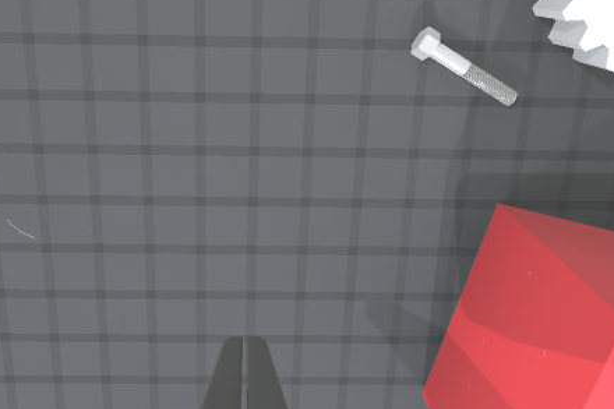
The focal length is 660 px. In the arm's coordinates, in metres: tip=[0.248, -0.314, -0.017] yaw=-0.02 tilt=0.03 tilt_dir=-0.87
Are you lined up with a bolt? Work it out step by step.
Bolt: at (459, 66)
Where the gripper would land: (241, 197)
Gap right in the picture ≈ 0.050 m
Gap up in the picture ≈ 0.035 m
Picture right, in the arm's axes = (cos(yaw), sin(yaw)) = (cos(-0.02), sin(-0.02)) = (1.000, -0.020)
Picture up, in the arm's axes = (-sin(yaw), cos(yaw)) = (0.020, 1.000)
Move = gap right * picture right + gap up * picture up = 0.050 * (1.000, -0.020) + 0.035 * (0.020, 1.000) = (0.051, 0.034) m
Target = tip + move = (0.248, -0.314) + (0.051, 0.034) = (0.299, -0.280) m
Distance to move = sqrt(0.051^2 + 0.034^2) = 0.061 m
Lined up (within 0.02 m)? 0.061 >= 0.02, so no
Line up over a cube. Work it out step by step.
Cube: at (571, 377)
Where the gripper would land: (241, 197)
Gap right in the picture ≈ 0.061 m
Gap up in the picture ≈ -0.017 m
Picture right, in the arm's axes = (cos(yaw), sin(yaw)) = (cos(-0.02), sin(-0.02)) = (1.000, -0.020)
Picture up, in the arm's axes = (-sin(yaw), cos(yaw)) = (0.020, 1.000)
Move = gap right * picture right + gap up * picture up = 0.061 * (1.000, -0.020) + (-0.017) * (0.020, 1.000) = (0.061, -0.018) m
Target = tip + move = (0.248, -0.314) + (0.061, -0.018) = (0.309, -0.332) m
Distance to move = sqrt(0.061^2 + (-0.018)^2) = 0.064 m
Lined up before moving (within 0.02 m)? 0.064 >= 0.02, so no
